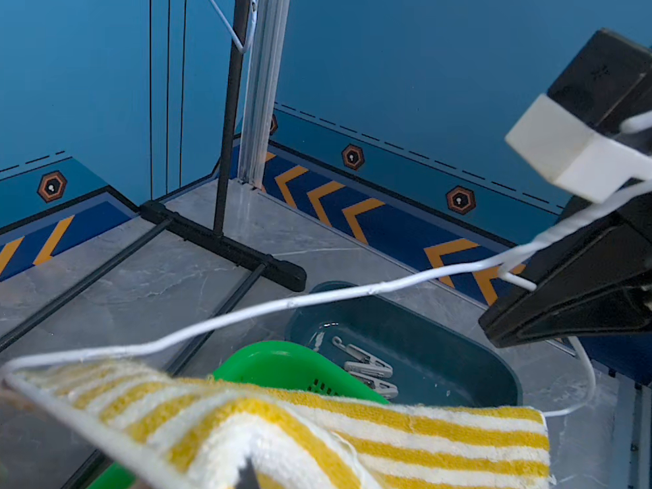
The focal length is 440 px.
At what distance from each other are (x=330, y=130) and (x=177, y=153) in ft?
0.98

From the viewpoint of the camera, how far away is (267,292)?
666 millimetres

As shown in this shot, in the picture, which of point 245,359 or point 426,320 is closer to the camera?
point 245,359

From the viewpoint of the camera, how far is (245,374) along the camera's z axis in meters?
0.43

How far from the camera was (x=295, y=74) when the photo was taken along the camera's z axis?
86.5 centimetres

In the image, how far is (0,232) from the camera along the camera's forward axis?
51.8 cm

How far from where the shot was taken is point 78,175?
1.959 feet

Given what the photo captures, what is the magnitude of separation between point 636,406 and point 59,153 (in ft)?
2.75

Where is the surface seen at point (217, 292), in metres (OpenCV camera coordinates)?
(-0.163, 0.067, 0.639)

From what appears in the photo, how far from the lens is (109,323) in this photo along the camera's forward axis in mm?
540

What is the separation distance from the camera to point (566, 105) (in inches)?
7.02

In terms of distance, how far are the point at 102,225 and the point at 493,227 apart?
639 millimetres

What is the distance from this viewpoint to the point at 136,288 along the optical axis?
23.67 inches

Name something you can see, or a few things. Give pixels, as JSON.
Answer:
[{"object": "white wire hanger", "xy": [288, 305]}]

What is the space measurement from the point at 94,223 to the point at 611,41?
2.202ft

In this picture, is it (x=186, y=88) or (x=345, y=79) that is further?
(x=345, y=79)

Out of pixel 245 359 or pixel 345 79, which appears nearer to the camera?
pixel 245 359

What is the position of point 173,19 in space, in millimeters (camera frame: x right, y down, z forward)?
(-238, -329, 643)
